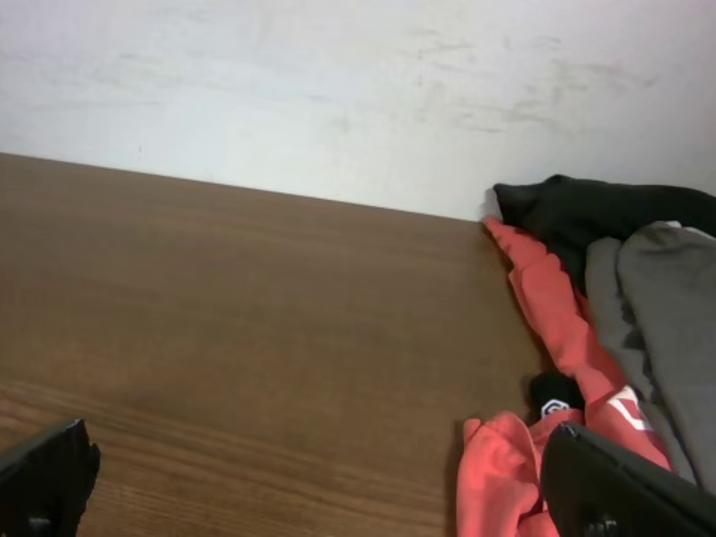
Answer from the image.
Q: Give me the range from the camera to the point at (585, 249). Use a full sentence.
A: The depth of the point at (585, 249) is 0.507 m.
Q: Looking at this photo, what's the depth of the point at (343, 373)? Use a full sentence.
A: The distance between the lens and the point at (343, 373) is 0.355 m.
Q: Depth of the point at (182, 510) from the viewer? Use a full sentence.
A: The camera sees the point at (182, 510) at a depth of 0.248 m.
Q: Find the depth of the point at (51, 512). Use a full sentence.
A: The camera sees the point at (51, 512) at a depth of 0.077 m.
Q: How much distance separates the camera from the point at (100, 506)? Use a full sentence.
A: The camera sees the point at (100, 506) at a depth of 0.242 m.
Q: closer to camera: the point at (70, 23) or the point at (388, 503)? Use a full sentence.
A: Of the point at (70, 23) and the point at (388, 503), the shallower in depth is the point at (388, 503).
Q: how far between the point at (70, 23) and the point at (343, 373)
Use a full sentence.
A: The point at (343, 373) lies at a distance from the point at (70, 23) of about 0.534 m.
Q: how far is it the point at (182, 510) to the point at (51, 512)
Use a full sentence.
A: The point at (51, 512) lies at a distance from the point at (182, 510) of about 0.196 m.
